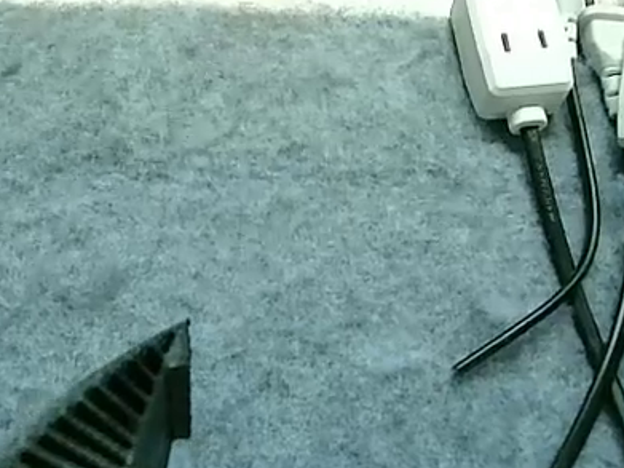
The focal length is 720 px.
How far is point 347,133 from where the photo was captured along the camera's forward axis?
244 millimetres

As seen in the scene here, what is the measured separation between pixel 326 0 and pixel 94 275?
132mm

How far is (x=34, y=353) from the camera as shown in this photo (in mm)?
204

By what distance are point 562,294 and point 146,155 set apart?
135 mm

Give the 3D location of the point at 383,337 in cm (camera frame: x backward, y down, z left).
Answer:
(-21.6, 3.1, -2.1)

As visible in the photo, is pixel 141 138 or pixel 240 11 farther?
pixel 240 11

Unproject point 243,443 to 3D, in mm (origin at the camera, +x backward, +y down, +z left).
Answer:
(-199, 58, 19)

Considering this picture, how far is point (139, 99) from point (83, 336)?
3.35 inches

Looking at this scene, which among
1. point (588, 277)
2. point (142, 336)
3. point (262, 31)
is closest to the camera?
point (142, 336)

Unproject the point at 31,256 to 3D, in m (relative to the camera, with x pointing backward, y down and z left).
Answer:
(-0.217, 0.007, 0.087)

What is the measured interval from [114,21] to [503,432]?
18.8cm

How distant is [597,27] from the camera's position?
0.843 feet

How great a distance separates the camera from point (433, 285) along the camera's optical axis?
22.4 cm

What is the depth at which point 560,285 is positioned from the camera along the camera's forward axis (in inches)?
8.95

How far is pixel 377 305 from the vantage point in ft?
0.721

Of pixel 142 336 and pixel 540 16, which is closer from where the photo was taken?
pixel 142 336

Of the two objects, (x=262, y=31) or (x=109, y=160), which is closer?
(x=109, y=160)

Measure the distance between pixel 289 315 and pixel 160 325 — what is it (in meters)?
0.039

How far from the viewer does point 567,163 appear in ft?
0.805

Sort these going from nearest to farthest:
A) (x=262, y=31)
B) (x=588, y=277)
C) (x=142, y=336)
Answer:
(x=142, y=336) → (x=588, y=277) → (x=262, y=31)

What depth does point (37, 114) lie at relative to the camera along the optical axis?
23.8cm

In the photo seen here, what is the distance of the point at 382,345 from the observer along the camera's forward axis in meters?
0.215

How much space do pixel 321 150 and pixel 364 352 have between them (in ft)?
0.226
